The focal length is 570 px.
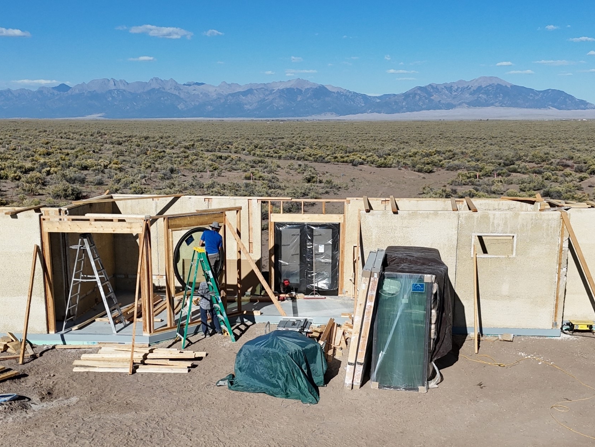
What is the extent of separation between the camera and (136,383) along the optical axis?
9.41 metres

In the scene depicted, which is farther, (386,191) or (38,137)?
(38,137)

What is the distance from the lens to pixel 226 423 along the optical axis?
8.11 metres

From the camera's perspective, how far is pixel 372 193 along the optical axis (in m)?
31.0

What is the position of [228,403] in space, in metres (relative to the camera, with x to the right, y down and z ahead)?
(-1.06, 2.76, 8.74)

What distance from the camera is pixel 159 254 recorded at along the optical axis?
13687 millimetres

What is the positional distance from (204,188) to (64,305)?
19.2m

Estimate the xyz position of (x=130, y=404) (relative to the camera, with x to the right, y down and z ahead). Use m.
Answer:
(-2.56, 2.77, 8.68)

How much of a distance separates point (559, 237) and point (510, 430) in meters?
4.61

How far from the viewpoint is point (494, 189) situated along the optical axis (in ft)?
103

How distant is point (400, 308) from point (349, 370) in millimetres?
1336

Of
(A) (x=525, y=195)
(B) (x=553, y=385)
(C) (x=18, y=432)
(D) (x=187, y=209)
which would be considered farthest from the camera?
(A) (x=525, y=195)

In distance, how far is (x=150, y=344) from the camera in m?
10.9

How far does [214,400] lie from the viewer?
8.84m

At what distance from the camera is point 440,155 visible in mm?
49123

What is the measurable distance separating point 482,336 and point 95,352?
7.61 meters

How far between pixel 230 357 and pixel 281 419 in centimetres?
251

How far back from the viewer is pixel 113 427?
795cm

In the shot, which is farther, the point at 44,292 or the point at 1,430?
the point at 44,292

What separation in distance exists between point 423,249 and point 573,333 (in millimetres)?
3735

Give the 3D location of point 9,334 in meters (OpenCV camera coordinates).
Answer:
(-5.63, 2.16, 11.04)

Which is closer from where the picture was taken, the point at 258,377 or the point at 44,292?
the point at 258,377

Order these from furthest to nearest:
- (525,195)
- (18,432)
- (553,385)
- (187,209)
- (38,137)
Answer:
(38,137) → (525,195) → (187,209) → (553,385) → (18,432)
